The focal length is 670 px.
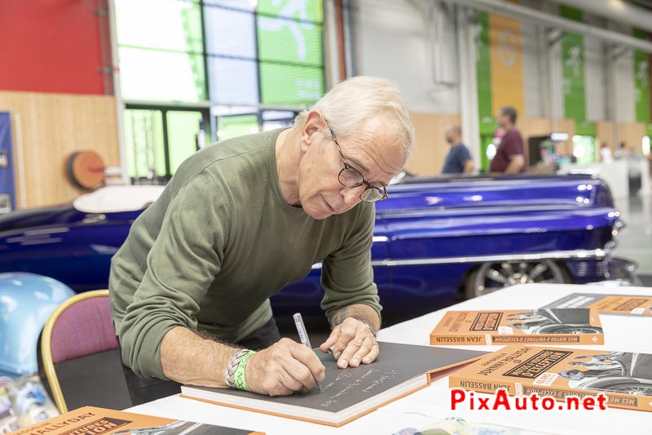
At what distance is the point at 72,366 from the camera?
1741 mm

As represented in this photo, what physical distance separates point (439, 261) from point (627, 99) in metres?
22.1

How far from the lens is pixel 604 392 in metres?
0.99

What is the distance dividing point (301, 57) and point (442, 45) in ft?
12.6

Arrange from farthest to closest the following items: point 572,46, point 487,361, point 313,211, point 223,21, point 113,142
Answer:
point 572,46 → point 223,21 → point 113,142 → point 313,211 → point 487,361

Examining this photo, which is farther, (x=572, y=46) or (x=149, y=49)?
(x=572, y=46)

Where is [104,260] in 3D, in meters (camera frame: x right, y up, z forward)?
(-1.25, -0.24, 3.77)

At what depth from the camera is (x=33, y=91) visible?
28.5ft

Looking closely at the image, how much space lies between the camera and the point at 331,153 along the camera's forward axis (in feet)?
4.62

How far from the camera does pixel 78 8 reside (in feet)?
29.9

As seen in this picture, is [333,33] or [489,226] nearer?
[489,226]

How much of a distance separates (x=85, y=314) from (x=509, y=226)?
2804 millimetres

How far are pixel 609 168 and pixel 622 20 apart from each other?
5102 millimetres

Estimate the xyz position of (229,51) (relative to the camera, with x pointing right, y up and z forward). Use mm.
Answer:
(-1646, 2820, 11367)

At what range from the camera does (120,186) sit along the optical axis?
398 cm

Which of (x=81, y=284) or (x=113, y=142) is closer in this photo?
(x=81, y=284)

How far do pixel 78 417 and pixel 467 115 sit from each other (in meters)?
15.6

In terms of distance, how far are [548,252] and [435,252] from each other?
0.67 m

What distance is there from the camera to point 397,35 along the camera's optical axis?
14305 millimetres

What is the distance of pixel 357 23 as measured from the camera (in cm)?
1334

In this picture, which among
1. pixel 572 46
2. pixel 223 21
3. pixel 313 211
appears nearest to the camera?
pixel 313 211

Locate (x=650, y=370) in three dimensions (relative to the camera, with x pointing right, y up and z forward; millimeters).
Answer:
(523, -247, 1073)

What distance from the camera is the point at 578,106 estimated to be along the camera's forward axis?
20625 millimetres
